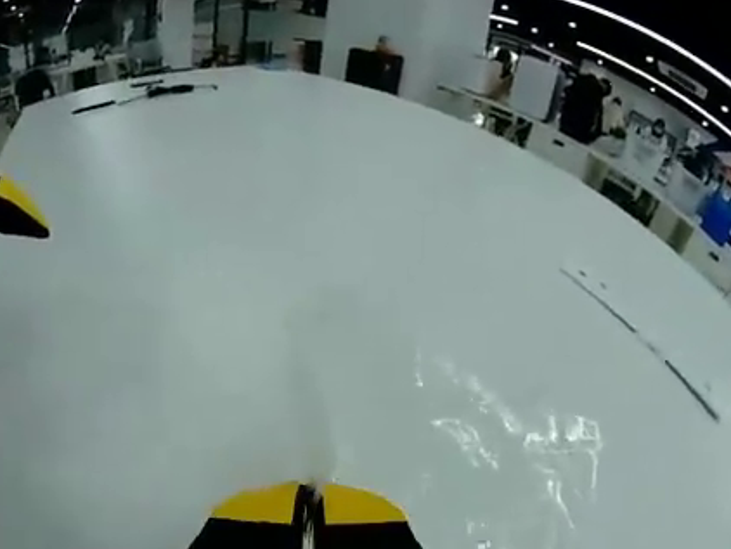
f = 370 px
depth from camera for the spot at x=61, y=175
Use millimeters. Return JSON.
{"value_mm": 360}
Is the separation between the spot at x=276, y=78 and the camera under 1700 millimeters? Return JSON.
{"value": true}
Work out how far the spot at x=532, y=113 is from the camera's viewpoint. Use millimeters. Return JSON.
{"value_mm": 2001}
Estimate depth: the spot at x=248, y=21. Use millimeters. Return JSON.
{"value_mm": 4547}
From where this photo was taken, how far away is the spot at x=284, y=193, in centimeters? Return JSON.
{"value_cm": 39.3}
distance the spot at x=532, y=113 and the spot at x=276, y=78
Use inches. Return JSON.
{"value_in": 65.1}
